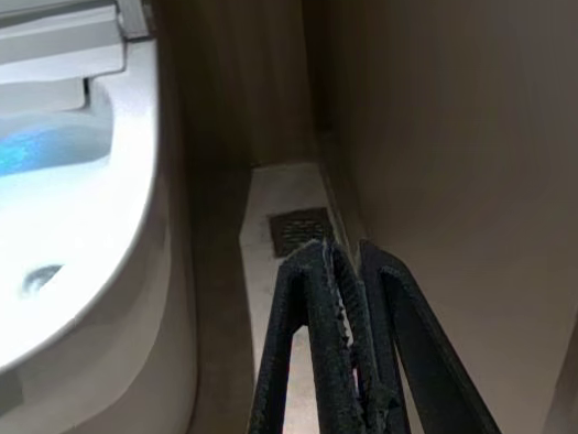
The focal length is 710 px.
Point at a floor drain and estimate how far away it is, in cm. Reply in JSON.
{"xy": [289, 224], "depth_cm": 118.7}
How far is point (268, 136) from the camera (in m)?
1.246
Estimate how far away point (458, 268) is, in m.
0.511
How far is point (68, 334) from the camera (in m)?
0.521
